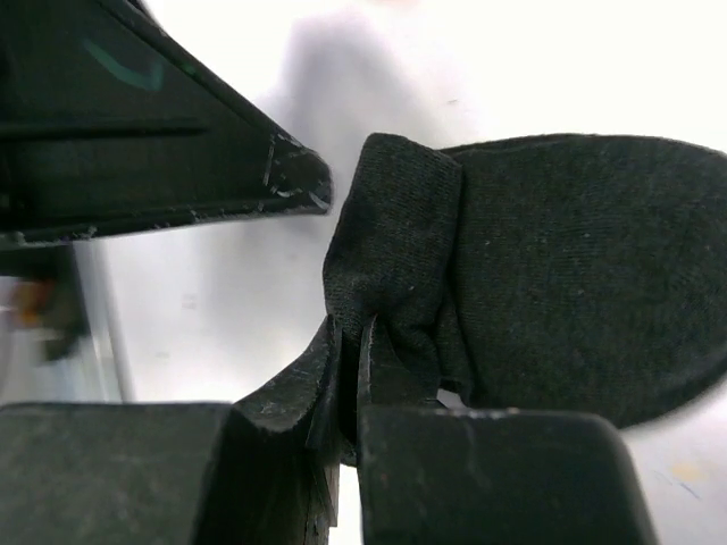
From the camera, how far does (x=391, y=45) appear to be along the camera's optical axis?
188mm

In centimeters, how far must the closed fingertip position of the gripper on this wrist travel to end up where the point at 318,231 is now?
6.7

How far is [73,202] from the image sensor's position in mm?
107

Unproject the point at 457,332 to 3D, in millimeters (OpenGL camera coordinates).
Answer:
(28, -20, -146)

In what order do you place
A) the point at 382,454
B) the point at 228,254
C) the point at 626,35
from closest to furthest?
the point at 382,454
the point at 626,35
the point at 228,254

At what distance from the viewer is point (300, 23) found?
22.3 centimetres

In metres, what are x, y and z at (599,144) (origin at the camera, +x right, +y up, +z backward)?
(0.067, 0.037, -0.132)

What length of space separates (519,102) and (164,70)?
111 millimetres

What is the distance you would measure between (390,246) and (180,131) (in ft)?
0.217

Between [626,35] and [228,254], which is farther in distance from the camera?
[228,254]

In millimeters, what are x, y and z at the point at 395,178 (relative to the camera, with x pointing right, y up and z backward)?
(7, 28, -139)

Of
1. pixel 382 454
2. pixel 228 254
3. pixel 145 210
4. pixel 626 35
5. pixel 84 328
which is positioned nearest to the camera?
pixel 382 454

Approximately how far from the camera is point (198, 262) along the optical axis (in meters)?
0.257

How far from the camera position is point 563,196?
13.6 centimetres

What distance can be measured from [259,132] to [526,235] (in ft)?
0.280

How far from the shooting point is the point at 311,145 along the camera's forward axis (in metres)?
0.210

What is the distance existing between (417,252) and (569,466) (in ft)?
0.362

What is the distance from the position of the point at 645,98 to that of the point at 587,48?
0.026m

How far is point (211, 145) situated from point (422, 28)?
0.370 feet

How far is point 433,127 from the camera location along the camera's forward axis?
0.564ft

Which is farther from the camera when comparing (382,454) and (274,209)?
(274,209)

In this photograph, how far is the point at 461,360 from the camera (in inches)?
5.69

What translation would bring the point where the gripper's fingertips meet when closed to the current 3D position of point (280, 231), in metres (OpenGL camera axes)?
(-0.040, 0.038, -0.068)

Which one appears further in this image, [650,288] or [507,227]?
[507,227]

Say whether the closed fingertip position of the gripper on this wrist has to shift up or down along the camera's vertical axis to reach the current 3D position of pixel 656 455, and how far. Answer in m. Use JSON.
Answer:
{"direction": "down", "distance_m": 0.033}

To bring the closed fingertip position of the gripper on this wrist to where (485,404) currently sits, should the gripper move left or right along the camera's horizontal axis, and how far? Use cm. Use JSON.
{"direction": "right", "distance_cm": 4.2}

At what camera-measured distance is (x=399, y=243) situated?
13.9cm
